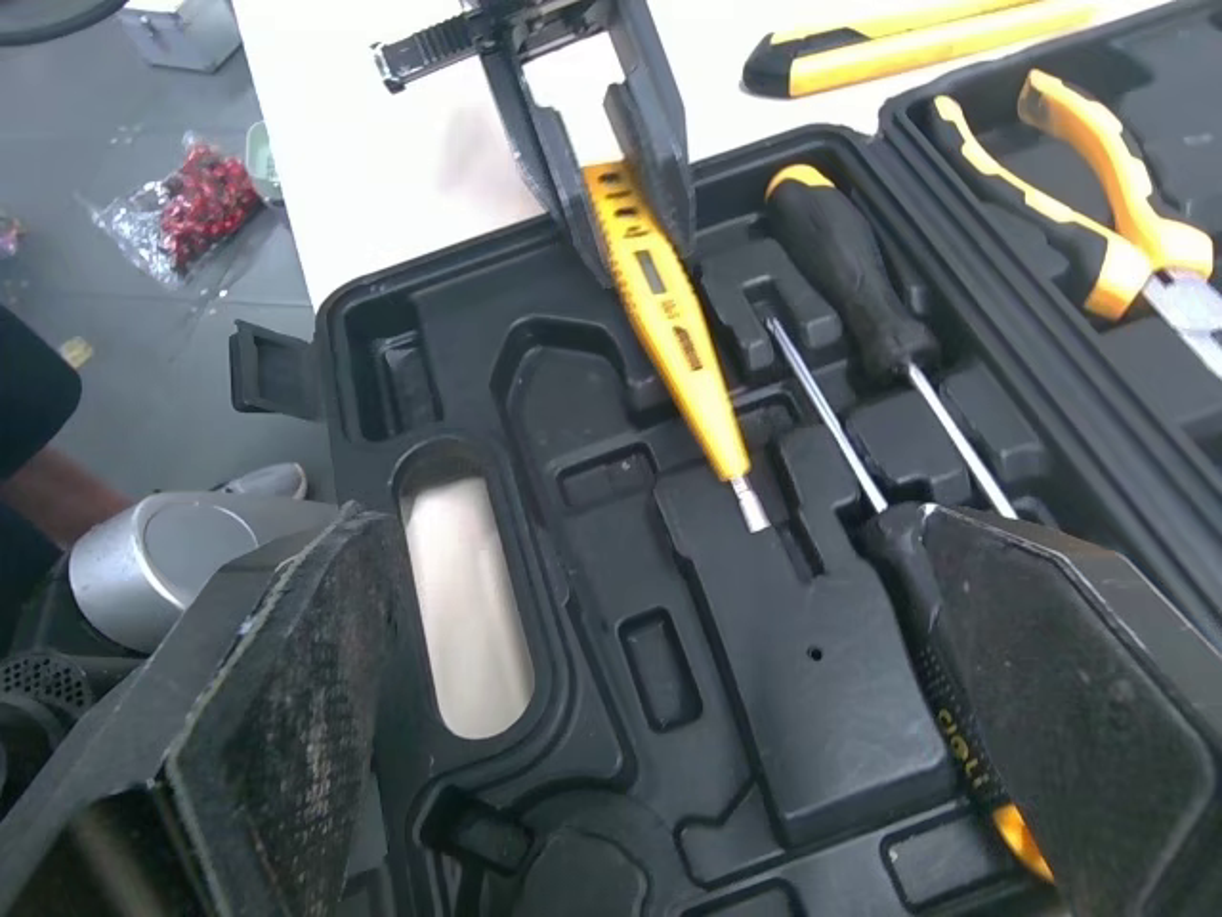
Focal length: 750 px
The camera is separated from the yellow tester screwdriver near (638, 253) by 22.6 centimeters.
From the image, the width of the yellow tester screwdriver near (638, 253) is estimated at 1.8 centimeters.
